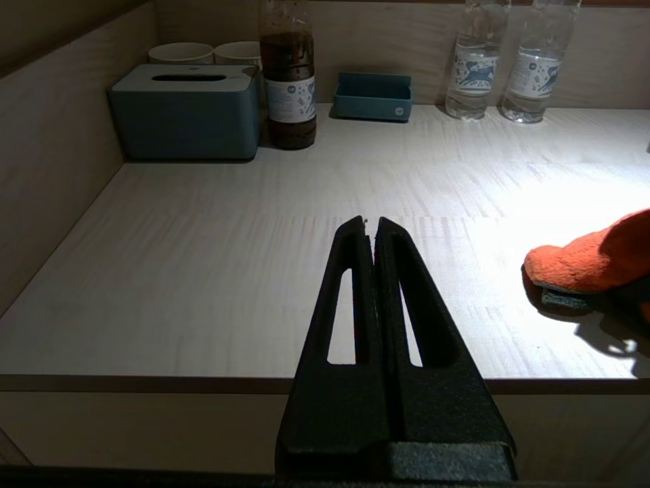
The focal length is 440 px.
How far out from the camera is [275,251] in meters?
0.420

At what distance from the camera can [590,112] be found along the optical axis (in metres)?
0.715

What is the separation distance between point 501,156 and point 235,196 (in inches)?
13.85

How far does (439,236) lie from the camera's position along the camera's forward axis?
1.448ft

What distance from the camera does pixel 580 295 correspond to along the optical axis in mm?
374

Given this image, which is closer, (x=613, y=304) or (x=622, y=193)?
(x=613, y=304)

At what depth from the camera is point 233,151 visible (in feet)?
1.800

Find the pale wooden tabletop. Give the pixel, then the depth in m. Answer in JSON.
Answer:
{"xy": [201, 271], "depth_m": 0.399}

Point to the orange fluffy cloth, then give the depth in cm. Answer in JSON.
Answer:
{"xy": [615, 255], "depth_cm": 33.0}

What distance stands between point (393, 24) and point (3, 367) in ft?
2.063

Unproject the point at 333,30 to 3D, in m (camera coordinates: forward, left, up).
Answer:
(0.657, -0.013, 0.318)

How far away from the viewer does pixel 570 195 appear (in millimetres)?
506

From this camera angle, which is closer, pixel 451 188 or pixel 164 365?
pixel 164 365

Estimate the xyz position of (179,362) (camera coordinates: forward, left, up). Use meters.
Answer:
(0.320, 0.106, -0.087)

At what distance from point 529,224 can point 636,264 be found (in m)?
0.144

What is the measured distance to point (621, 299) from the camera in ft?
1.142

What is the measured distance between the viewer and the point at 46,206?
0.408 metres

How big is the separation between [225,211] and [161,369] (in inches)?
7.96

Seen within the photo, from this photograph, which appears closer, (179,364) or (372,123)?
(179,364)
